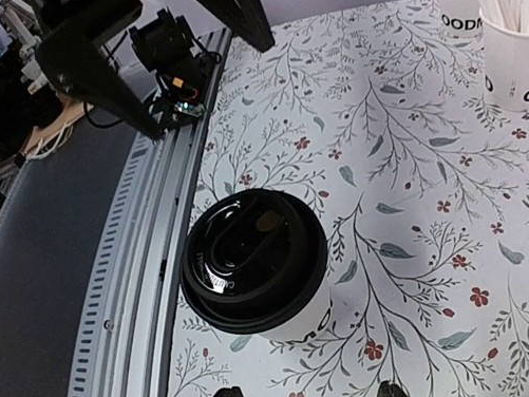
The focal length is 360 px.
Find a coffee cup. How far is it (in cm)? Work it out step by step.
Pixel: (254, 251)
Opposite edges: (250, 334), (268, 190)
Span in the image = √((268 - 250)² + (334 - 190)²) = 145 px
Real span ≈ 8.3 cm
Depth = focal length · real span / span in the image = 360 · 8.3 / 145 = 20.6 cm
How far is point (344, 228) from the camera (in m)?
0.334
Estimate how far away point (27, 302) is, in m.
0.396
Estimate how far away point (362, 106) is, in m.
0.423
